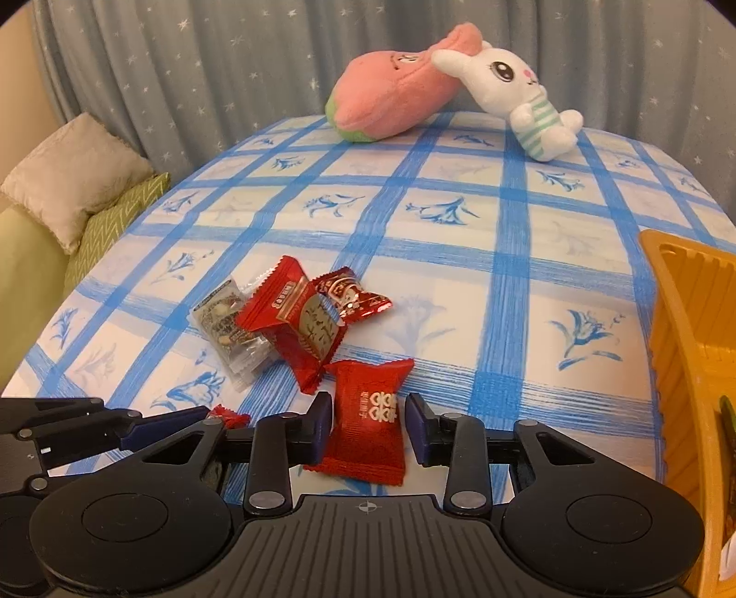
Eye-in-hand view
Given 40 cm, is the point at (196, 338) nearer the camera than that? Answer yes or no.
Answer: Yes
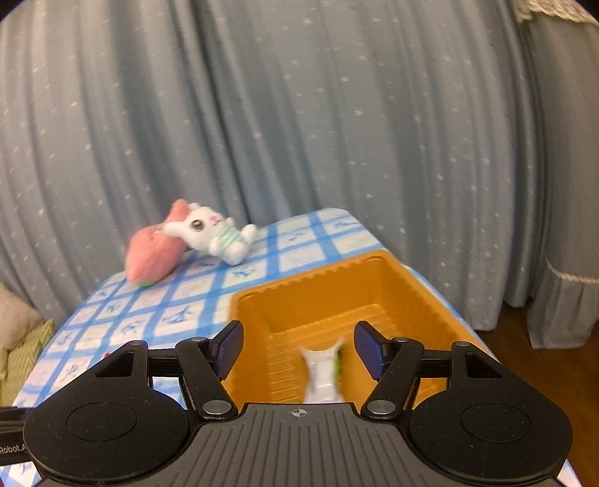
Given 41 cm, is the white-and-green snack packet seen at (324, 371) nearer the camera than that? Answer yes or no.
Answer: Yes
